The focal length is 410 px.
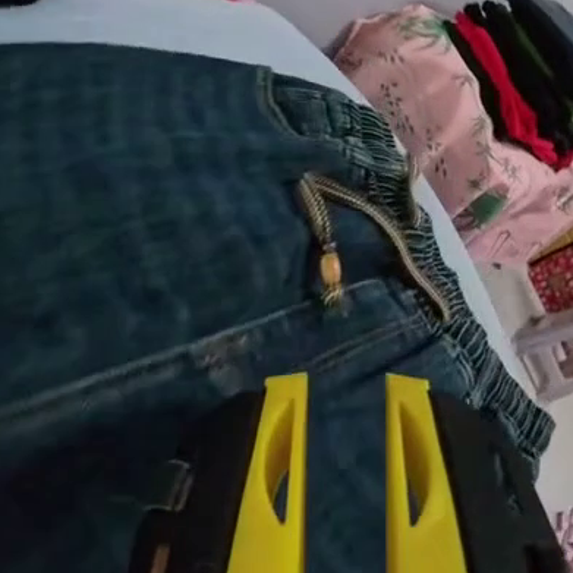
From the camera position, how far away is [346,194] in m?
0.287

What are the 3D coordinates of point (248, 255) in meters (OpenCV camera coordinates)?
(-0.021, -0.017, 0.231)

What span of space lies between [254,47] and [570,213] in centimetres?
132.9

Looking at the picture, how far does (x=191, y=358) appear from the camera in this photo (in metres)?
0.196

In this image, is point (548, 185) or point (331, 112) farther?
point (548, 185)

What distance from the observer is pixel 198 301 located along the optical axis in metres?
0.209

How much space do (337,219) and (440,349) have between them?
111 mm

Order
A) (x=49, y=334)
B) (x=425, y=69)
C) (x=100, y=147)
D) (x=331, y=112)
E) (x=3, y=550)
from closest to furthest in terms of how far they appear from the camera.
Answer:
1. (x=3, y=550)
2. (x=49, y=334)
3. (x=100, y=147)
4. (x=331, y=112)
5. (x=425, y=69)

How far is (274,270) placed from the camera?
23.6cm

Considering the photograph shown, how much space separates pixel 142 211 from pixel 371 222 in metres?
0.147

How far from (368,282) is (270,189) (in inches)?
3.52

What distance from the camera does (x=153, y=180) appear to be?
0.762ft

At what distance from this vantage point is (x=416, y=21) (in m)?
0.846

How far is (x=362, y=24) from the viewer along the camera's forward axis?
0.918 meters

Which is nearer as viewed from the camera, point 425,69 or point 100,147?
point 100,147

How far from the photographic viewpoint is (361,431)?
222mm

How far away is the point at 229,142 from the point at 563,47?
2.796 ft

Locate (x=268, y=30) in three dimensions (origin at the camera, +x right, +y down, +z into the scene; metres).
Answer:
(-0.024, -0.260, 0.388)

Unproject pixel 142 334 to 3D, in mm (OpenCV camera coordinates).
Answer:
(-67, 20, 189)

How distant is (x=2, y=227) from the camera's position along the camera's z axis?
0.183m

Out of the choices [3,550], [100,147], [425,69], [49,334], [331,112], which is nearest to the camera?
[3,550]

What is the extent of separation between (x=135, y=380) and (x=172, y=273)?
58 millimetres

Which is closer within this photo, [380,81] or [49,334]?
[49,334]
